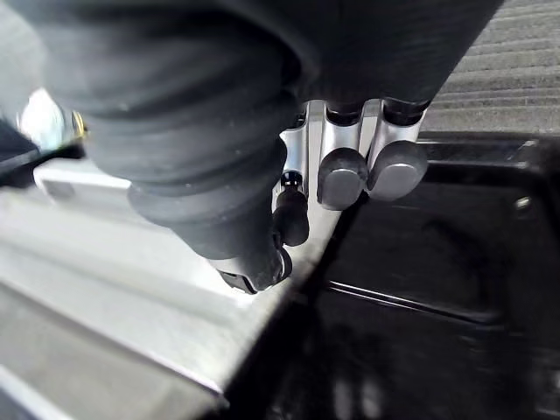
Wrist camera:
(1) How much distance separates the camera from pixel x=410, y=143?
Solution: about 0.100 m
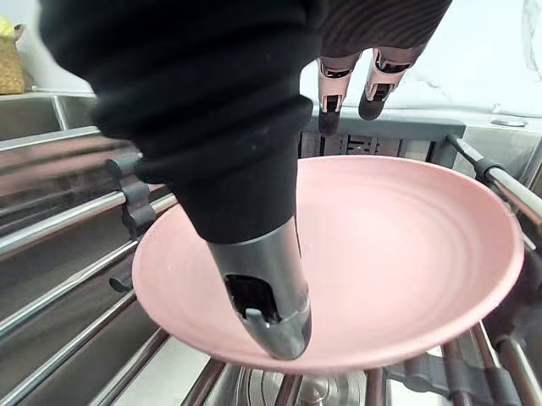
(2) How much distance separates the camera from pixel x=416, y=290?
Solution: about 0.126 m
